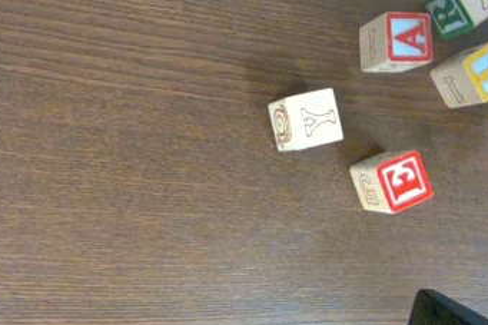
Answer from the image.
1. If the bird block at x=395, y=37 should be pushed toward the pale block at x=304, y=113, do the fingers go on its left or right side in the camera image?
Right
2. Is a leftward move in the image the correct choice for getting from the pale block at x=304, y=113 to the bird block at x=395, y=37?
No
